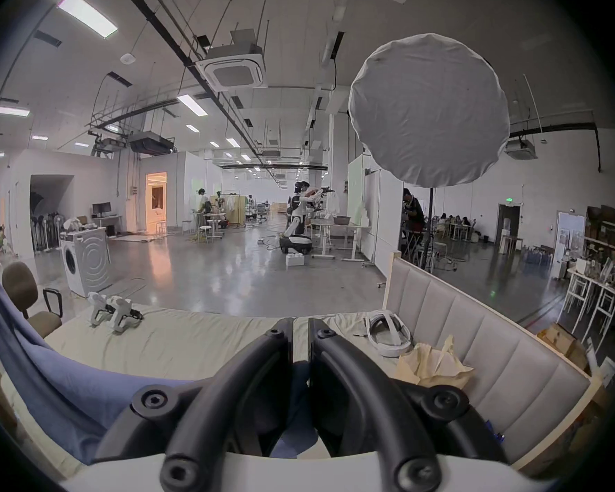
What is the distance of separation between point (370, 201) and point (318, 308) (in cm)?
254.3

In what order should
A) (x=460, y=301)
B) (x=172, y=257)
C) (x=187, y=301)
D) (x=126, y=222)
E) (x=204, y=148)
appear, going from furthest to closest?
(x=204, y=148)
(x=126, y=222)
(x=172, y=257)
(x=187, y=301)
(x=460, y=301)

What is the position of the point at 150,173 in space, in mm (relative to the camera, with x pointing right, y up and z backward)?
(-5774, 2657, -5466)

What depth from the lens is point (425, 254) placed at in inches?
50.35

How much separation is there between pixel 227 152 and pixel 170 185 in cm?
248.6

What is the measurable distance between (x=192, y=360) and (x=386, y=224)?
2997mm

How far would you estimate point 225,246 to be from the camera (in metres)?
4.633

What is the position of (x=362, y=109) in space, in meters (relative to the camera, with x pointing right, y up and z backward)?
(0.274, 0.662, -0.794)

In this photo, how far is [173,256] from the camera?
359.0cm

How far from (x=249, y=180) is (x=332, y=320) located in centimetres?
672.1

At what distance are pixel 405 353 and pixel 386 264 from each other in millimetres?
2342

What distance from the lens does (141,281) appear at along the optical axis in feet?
7.366

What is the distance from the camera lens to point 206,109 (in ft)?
12.152

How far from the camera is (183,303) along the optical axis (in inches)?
75.49

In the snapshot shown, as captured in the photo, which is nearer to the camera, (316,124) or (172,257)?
(172,257)

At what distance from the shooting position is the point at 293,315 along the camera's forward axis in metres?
1.957

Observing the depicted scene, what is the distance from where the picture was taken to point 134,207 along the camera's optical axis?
539.4 cm

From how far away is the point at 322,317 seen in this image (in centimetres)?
106.9

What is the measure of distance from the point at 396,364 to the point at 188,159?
7.696 metres

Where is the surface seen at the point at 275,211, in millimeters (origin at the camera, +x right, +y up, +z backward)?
(-1127, 1214, -6817)

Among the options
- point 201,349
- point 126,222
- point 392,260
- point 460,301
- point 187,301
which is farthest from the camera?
point 126,222

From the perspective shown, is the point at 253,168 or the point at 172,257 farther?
the point at 253,168

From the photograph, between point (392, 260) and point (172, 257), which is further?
point (172, 257)
